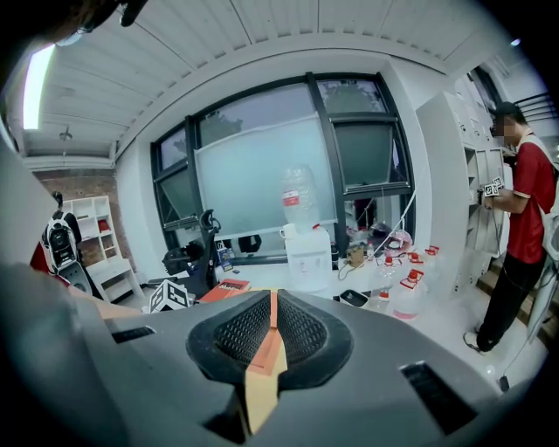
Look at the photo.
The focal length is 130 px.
Along the camera's viewing axis, the point at x=201, y=180 is 1.52 m out.
Of the point at x=221, y=108 and the point at x=192, y=245, the one farther from the camera is the point at x=192, y=245.
Between the point at x=198, y=178 and the point at x=192, y=204, the distance is 0.38 m.
The point at x=198, y=178 is at a depth of 1.50 m.
The segment joining the point at x=201, y=180 and the point at x=364, y=249 has a length of 2.07 m.
A string stretched from the point at x=192, y=245 to the point at x=279, y=280 would measure 1.47 m.
The camera depth at the point at x=364, y=249 is 1.19 m.
